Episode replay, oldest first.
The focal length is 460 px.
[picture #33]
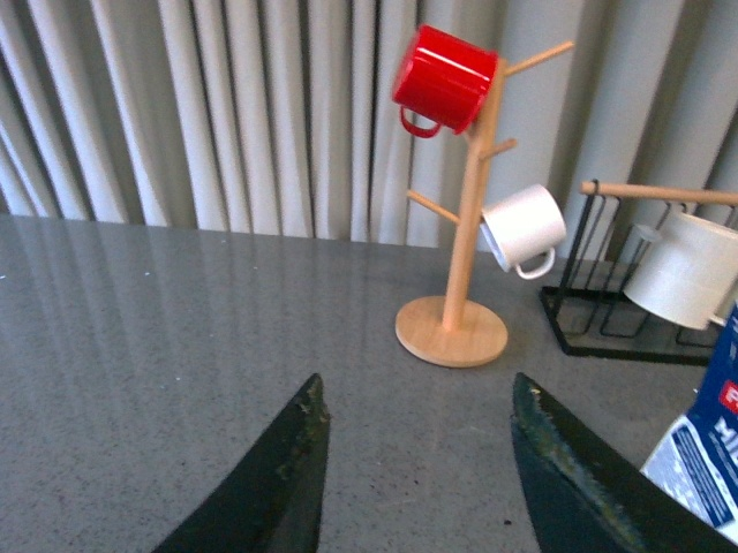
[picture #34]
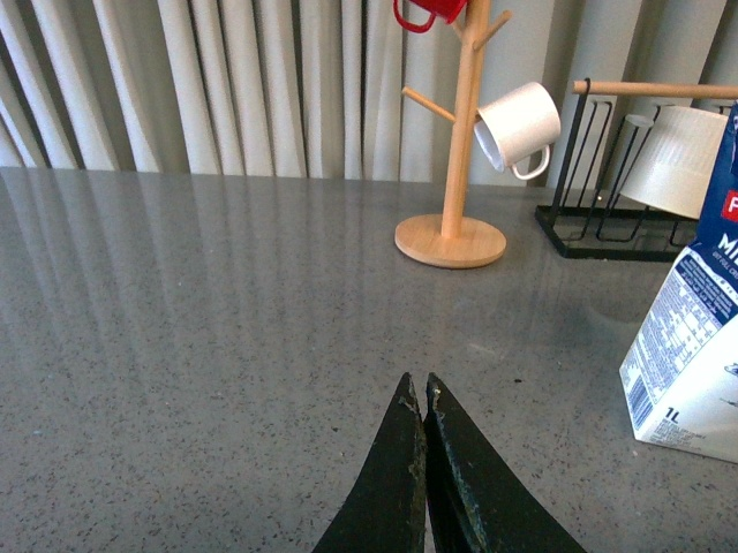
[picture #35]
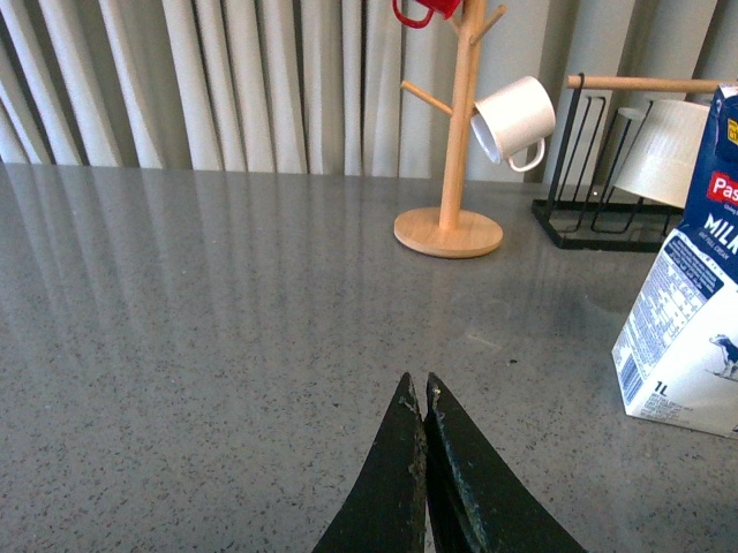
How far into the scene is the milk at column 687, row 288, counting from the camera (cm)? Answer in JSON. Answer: {"result_cm": 27.3}
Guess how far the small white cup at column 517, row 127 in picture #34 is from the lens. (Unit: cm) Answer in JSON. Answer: {"result_cm": 45.0}
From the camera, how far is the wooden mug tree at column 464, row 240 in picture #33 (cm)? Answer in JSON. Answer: {"result_cm": 46.4}
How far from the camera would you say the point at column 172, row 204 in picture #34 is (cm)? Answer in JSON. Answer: {"result_cm": 64.4}
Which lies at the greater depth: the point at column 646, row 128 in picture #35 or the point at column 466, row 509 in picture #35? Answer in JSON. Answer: {"result": "point at column 646, row 128 in picture #35"}
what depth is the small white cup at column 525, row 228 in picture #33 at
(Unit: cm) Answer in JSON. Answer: {"result_cm": 44.4}
